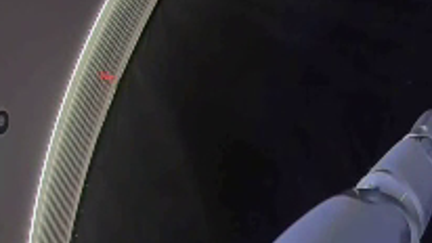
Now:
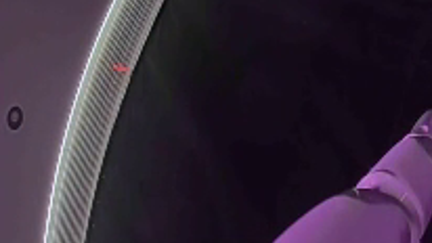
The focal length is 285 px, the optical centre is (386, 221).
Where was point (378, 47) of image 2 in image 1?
[364, 67]
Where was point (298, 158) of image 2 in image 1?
[282, 176]
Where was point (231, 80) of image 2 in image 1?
[218, 95]
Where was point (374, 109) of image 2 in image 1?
[358, 130]
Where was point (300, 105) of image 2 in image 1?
[285, 124]
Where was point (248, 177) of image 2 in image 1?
[232, 193]
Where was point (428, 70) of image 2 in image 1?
[413, 92]
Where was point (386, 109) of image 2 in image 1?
[370, 131]
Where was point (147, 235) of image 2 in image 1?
out of view
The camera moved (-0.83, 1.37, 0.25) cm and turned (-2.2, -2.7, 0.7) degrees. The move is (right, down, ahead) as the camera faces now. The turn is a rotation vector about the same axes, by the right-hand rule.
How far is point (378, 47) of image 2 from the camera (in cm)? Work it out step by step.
Match in image 1: (364, 67)
Lens distortion: too large to triangulate
Depth by eye ≈ 61.6 cm
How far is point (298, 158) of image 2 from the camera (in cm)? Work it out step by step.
Match in image 1: (282, 176)
Lens distortion: too large to triangulate
Depth by eye ≈ 63.3 cm
